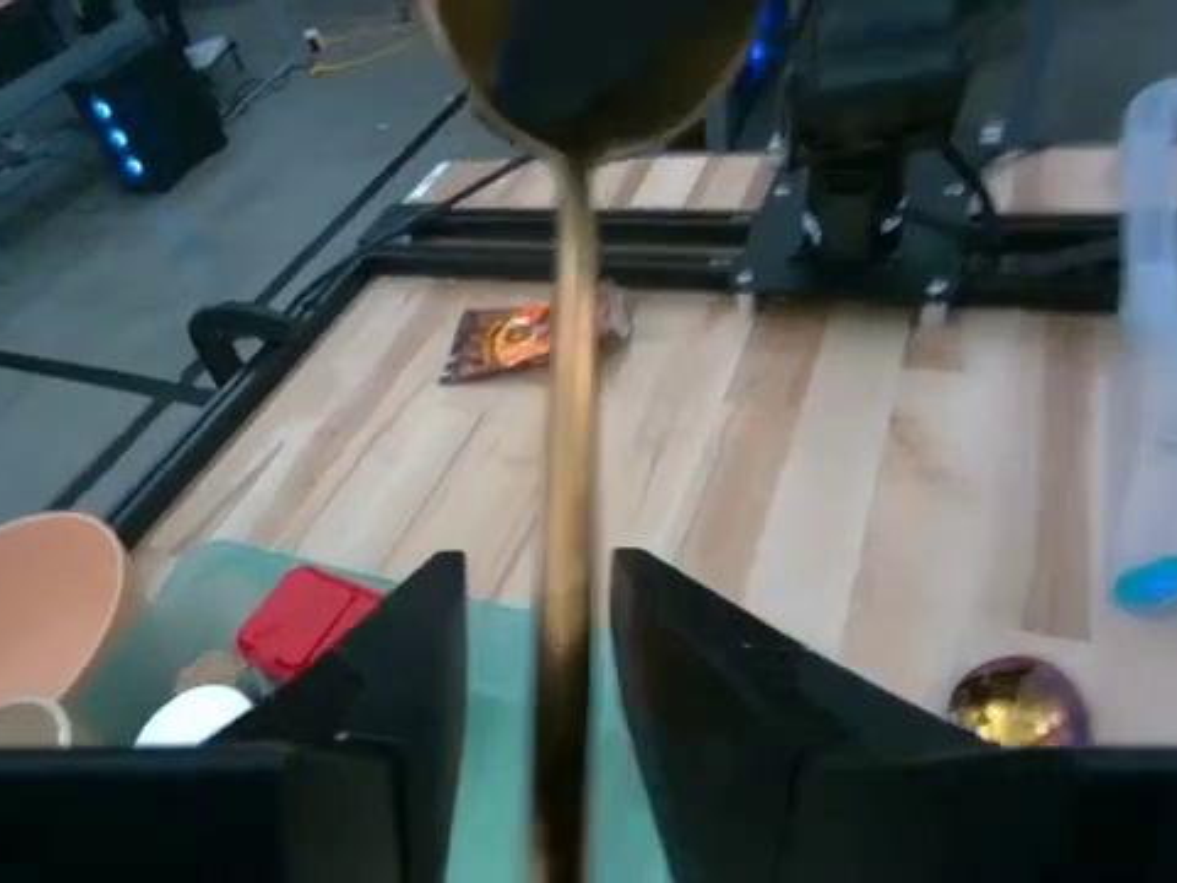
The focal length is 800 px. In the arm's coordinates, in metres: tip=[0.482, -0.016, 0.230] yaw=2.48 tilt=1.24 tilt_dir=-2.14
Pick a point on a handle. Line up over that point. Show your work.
Handle: at (562, 516)
Spot straight below the gripper: (549, 587)
Offset right in the image ≈ 0.005 m
Offset up in the image ≈ -0.002 m
Image right, in the arm's axes = (cos(yaw), sin(yaw)) = (cos(2.48), sin(2.48)) = (-0.789, 0.614)
Image up, in the arm's axes = (-sin(yaw), cos(yaw)) = (-0.614, -0.789)
Move = offset right × image right + offset up × image up = 0.005 × (-0.789, 0.614) + (-0.002) × (-0.614, -0.789) = (-0.003, 0.005) m
New position = tip + move = (0.482, -0.016) + (-0.003, 0.005) = (0.479, -0.011) m
Length of the move = √((-0.003)² + 0.005²) = 0.006 m
Lined up already (within 0.02 m)? 0.006 < 0.02, so yes
